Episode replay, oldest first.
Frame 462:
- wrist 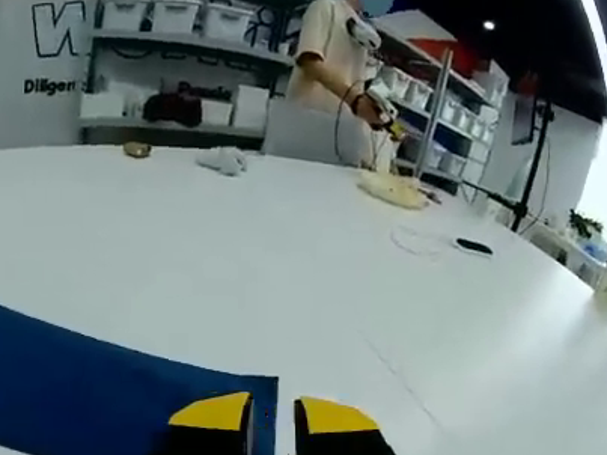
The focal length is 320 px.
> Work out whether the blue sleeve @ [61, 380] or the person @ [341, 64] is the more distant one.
The person
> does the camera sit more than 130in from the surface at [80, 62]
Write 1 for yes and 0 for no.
0
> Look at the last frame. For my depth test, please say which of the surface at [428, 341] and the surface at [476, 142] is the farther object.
The surface at [476, 142]
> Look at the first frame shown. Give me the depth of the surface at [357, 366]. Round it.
10in
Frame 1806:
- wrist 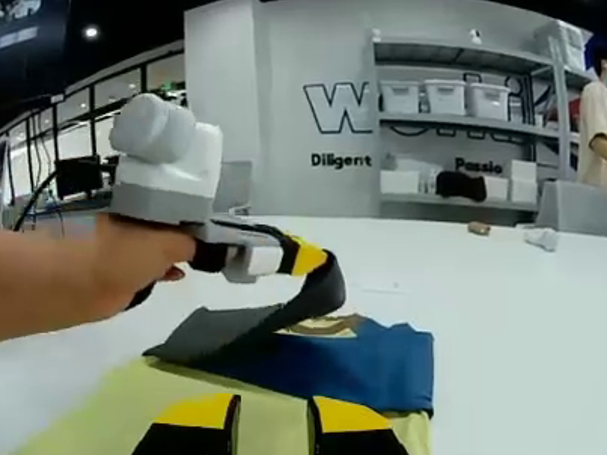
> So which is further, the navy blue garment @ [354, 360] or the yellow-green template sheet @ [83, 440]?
The navy blue garment
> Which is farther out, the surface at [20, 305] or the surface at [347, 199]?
The surface at [347, 199]
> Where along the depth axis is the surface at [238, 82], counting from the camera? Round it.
97in
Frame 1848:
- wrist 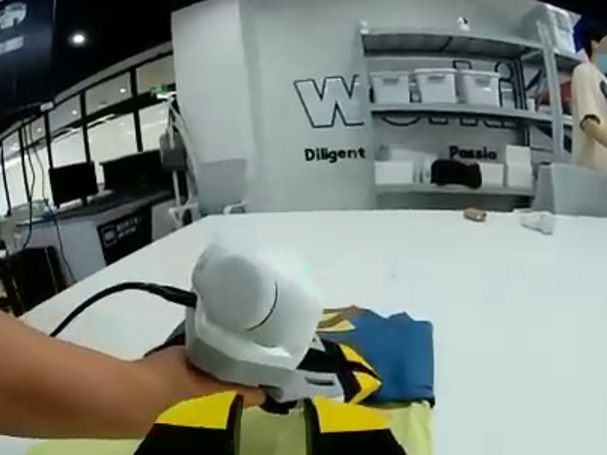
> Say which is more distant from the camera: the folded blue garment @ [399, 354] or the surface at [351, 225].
The surface at [351, 225]
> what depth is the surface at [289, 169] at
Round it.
111in
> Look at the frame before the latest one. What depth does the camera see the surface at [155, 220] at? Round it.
7in
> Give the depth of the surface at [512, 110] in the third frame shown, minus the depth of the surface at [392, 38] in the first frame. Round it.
-21in
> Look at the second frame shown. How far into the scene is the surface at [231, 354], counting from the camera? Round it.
14in
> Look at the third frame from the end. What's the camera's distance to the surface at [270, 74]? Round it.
99in
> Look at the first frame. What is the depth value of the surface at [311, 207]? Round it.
25in
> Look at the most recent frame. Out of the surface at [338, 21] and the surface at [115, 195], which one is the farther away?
The surface at [115, 195]
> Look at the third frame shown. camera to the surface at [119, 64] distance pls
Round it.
129in
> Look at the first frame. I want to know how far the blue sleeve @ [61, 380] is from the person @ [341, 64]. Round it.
52in
